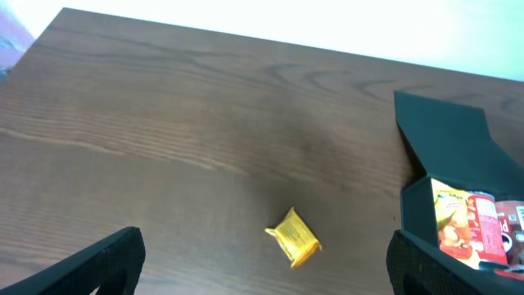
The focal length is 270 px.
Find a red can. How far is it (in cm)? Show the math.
Location: (486, 242)
Edge pixels: (476, 193), (490, 262)
Span in pixels = sqrt((490 - 476)^2 + (262 - 193)^2) = 70 px
Real span: about 9.6 cm
Depth = focal length * real span / span in pixels = 270 * 9.6 / 70 = 37.0 cm
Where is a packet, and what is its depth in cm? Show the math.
Location: (299, 242)
Edge pixels: (282, 222), (307, 257)
Span in pixels = sqrt((307 - 282)^2 + (257 - 222)^2) = 43 px
Real span: about 6.2 cm
Depth = focal length * real span / span in pixels = 270 * 6.2 / 43 = 38.9 cm
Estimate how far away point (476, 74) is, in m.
0.630
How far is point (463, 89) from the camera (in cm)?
60.4
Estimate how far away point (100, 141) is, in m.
0.474
